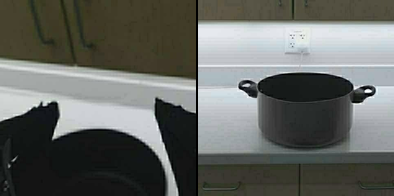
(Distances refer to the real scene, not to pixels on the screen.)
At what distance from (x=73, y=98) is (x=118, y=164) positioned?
33.5 centimetres

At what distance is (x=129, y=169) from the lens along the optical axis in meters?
0.570

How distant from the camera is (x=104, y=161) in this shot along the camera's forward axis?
0.594m

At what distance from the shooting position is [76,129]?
733 millimetres

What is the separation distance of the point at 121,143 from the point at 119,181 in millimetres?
88

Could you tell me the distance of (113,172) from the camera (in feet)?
1.955

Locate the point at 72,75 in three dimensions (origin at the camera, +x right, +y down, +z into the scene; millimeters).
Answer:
(-79, -69, 808)

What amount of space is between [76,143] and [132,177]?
145 millimetres

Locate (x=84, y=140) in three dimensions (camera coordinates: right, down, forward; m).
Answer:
(-0.030, 0.095, 0.585)

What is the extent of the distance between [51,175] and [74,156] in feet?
0.208

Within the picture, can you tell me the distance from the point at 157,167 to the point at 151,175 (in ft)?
0.113

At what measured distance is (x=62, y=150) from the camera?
0.582m

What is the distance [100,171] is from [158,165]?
167mm

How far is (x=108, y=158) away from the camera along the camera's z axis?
1.933 feet

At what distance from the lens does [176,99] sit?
679mm

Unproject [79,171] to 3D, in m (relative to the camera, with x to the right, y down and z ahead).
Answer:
(-0.043, 0.168, 0.607)

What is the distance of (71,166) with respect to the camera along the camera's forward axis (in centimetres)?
59.9

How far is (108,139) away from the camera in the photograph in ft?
1.866
